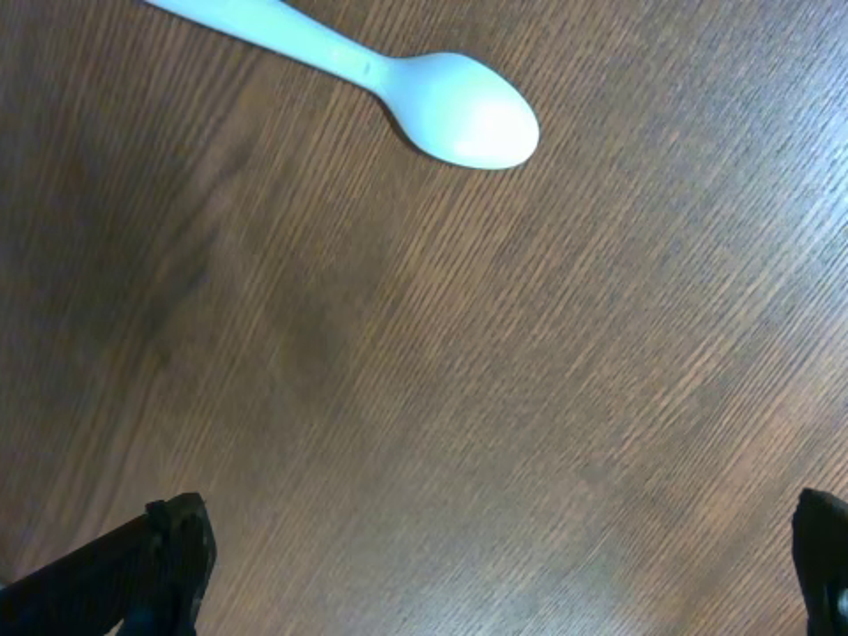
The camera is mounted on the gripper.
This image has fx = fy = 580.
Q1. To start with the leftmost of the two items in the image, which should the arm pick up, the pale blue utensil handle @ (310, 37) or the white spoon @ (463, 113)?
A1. The pale blue utensil handle.

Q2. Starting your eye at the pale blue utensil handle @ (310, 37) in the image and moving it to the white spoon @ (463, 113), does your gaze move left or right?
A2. Right.

